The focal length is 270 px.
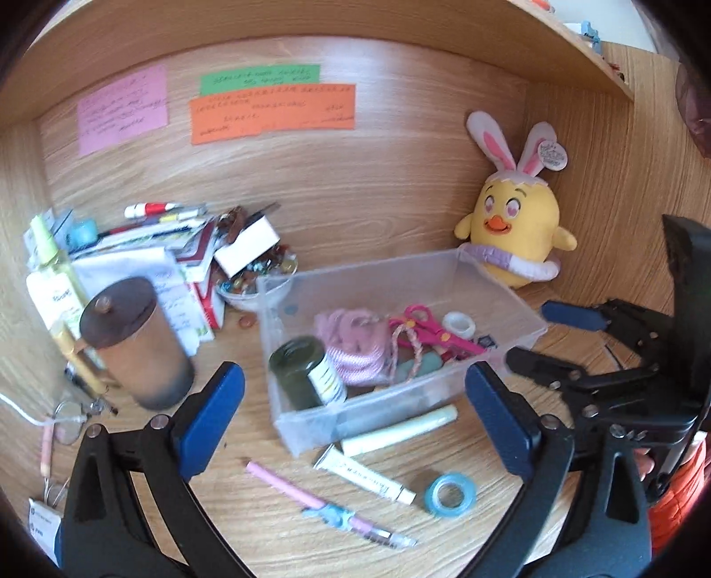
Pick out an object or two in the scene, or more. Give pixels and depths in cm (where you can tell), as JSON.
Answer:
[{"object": "clear plastic bin", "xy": [525, 318]}, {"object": "white tube", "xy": [365, 474], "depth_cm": 17.5}, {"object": "dark green jar", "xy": [307, 371], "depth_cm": 16.1}, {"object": "yellow plush chick", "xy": [516, 231], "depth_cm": 32.3}, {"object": "white tape roll", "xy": [460, 324], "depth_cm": 29.4}, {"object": "brown lidded cup", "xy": [138, 343], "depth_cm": 16.6}]

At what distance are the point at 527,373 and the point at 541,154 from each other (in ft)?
1.186

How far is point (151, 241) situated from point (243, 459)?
21.1 centimetres

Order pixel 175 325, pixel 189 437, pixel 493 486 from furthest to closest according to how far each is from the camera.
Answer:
pixel 175 325
pixel 493 486
pixel 189 437

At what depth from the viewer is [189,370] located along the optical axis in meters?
0.239

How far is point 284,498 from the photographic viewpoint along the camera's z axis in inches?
6.44

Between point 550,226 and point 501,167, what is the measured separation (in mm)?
130

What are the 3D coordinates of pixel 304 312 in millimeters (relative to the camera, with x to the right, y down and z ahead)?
(-60, 29, 315)

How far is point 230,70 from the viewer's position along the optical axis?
0.217 meters

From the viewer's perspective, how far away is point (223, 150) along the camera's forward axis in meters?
0.275

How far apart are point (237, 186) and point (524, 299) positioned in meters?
0.446

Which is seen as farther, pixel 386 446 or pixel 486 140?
pixel 486 140

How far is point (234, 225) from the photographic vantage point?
0.869 feet

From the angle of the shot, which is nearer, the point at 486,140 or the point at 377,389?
the point at 377,389

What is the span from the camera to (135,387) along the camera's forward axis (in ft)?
0.583

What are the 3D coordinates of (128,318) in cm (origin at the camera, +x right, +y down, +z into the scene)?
(-17.9, 2.4, 15.9)

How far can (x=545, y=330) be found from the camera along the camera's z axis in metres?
0.218

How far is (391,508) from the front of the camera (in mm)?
160
